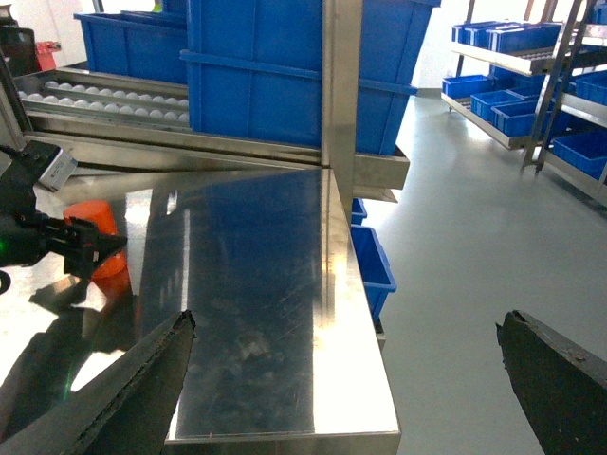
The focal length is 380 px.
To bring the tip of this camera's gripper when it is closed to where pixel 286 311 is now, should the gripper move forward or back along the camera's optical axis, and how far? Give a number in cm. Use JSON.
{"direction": "forward", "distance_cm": 30.0}

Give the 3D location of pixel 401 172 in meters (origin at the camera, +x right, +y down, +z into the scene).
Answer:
(0.204, -0.138, 0.841)

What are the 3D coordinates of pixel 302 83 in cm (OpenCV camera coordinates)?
(-1.6, -30.9, 77.3)

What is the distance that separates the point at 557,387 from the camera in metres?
0.078

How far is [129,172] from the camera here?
0.758 m

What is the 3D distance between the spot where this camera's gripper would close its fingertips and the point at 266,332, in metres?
0.287

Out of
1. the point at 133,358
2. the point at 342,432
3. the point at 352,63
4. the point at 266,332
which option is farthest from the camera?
the point at 352,63

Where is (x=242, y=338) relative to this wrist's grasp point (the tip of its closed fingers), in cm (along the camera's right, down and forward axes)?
(-7.5, 7.8, 26.5)

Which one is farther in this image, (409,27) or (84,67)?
(84,67)

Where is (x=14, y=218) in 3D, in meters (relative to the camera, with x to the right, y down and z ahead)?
(-0.280, -0.015, 0.357)

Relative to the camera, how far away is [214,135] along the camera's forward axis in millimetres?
790

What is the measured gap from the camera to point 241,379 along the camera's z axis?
0.324 meters

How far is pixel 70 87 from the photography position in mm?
1061

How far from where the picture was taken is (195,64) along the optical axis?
0.752m

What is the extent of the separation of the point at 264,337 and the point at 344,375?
0.287 feet

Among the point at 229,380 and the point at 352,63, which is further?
the point at 352,63

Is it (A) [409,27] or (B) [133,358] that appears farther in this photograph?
(A) [409,27]

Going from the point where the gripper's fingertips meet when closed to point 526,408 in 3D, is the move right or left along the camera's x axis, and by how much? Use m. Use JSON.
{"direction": "right", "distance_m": 0.042}

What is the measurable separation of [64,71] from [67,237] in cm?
98.6

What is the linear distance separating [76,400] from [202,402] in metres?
0.259

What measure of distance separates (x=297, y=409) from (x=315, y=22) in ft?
2.256

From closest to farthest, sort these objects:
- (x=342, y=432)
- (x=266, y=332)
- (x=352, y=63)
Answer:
1. (x=342, y=432)
2. (x=266, y=332)
3. (x=352, y=63)

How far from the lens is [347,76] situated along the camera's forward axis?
26.73 inches

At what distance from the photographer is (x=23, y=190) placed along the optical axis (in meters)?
0.357

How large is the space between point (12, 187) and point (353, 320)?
1.160 ft

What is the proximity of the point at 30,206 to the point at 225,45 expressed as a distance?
20.51 inches

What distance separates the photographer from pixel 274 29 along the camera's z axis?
2.378 ft
